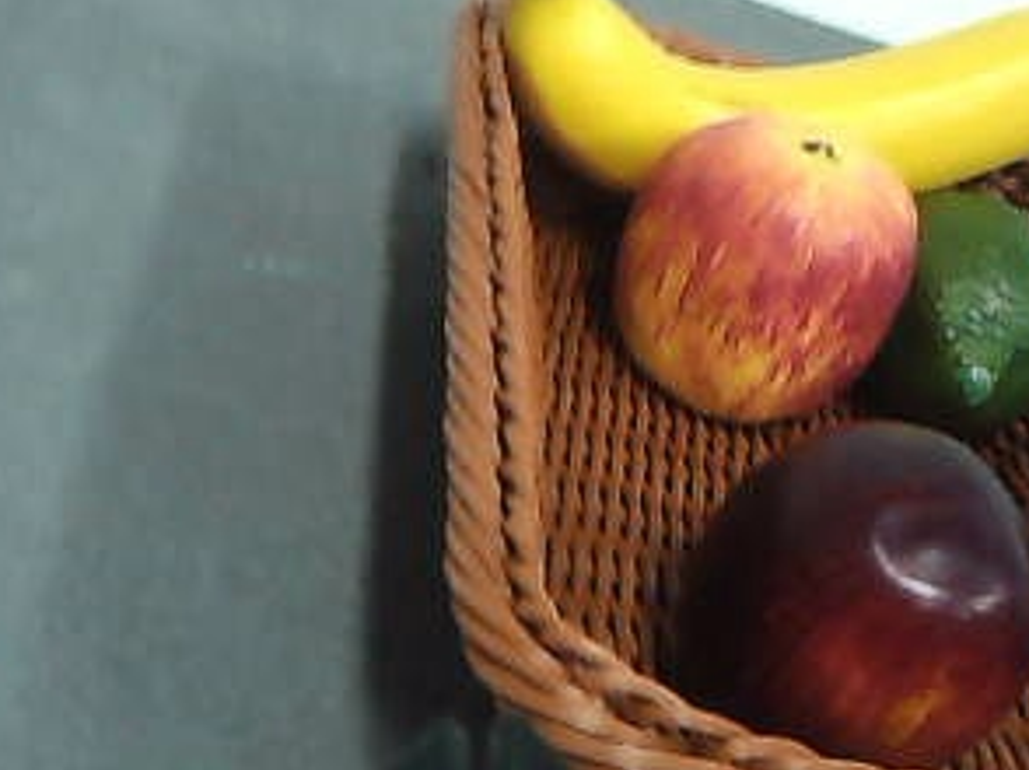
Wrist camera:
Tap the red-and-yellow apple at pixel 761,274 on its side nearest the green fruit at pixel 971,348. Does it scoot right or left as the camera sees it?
left
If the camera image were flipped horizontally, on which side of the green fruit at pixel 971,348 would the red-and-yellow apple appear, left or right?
right
